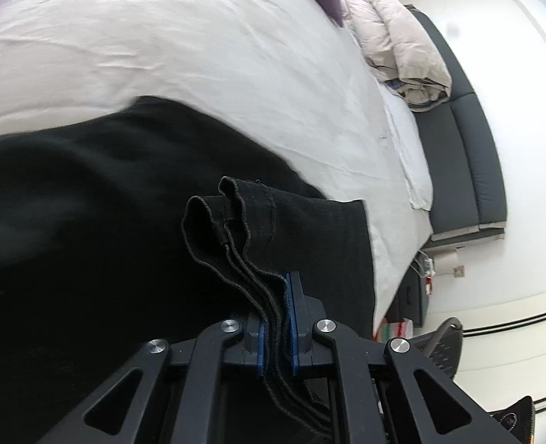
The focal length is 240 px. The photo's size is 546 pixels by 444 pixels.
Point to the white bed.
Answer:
(168, 48)

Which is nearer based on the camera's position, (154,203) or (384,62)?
(154,203)

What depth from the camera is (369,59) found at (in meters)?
1.046

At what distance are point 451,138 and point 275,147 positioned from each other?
1.606 m

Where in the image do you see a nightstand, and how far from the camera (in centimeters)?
(412, 295), 126.0 centimeters

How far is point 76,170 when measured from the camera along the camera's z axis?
0.092 meters

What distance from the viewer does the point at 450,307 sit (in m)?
1.333

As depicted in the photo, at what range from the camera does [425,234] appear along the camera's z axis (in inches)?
45.93

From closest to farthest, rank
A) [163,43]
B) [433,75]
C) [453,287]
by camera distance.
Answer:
[163,43] → [433,75] → [453,287]

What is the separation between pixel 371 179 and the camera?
548mm

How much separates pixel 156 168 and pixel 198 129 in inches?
2.04

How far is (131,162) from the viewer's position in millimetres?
121

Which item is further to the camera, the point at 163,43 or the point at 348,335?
the point at 163,43

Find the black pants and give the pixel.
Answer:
(90,210)

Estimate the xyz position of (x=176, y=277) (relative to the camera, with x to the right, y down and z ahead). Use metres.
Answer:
(-0.059, 0.034, 0.135)

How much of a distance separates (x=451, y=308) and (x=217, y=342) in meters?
1.935

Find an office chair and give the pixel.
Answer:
[443, 349]

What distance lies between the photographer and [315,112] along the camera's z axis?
375mm

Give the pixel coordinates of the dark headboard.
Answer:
(462, 132)

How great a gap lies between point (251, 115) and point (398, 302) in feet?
4.825

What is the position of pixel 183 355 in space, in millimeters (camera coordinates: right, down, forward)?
(-30, 44, 66)

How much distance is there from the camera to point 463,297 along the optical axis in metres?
1.274
